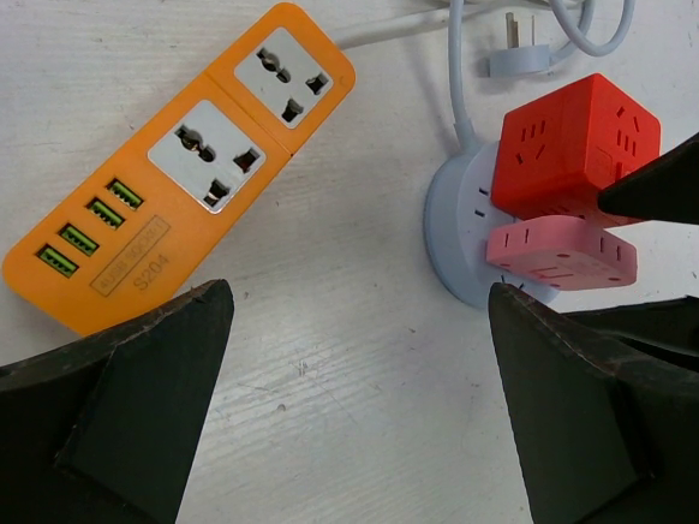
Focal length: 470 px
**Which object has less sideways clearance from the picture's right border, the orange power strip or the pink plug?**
the pink plug

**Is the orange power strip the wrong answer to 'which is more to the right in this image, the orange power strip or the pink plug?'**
yes

